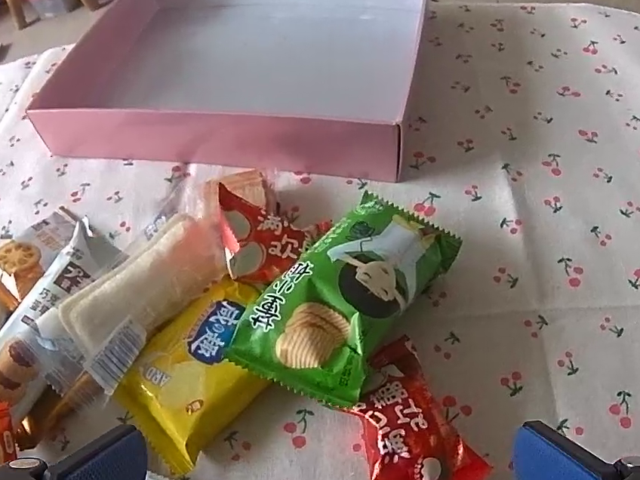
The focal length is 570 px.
[request] If I push the open pink box seen at (x=223, y=143) from its left side, will it move toward the centre or away from the centre of the photo?
[reply] Toward the centre
[request] To push the yellow chip bag seen at (x=186, y=376) off the nearer of the photo's left and right edges, which side of it do I poke, left or right?
[reply] Right
[request] If the image were mistakenly rotated 180 degrees, which side of centre would the open pink box seen at (x=223, y=143) land on, right or left?
[reply] Right
